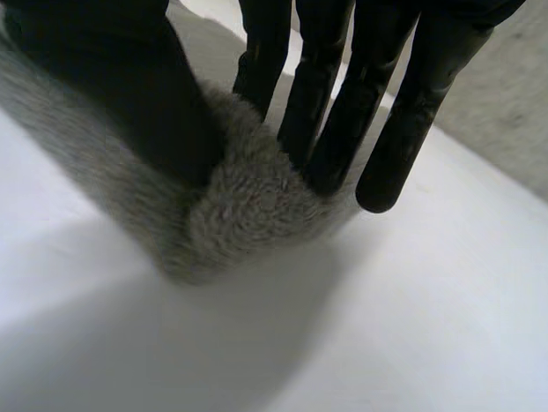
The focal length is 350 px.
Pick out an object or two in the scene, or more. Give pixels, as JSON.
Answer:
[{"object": "towel", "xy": [240, 216]}]

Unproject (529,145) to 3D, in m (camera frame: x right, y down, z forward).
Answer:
(0.393, -0.094, 0.532)

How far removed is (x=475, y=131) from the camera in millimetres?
571

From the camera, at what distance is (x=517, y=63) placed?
51.8 cm

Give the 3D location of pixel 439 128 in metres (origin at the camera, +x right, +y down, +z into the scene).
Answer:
(0.282, -0.133, 0.591)

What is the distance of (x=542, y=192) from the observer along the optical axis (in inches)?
21.03

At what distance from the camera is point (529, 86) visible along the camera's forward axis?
0.516m

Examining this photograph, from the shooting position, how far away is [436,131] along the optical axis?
570mm

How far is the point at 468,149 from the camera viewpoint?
56.2cm

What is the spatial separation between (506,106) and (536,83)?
0.151 feet

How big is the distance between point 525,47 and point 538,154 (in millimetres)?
161

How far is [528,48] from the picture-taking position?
50.7 centimetres

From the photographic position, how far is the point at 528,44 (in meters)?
0.505
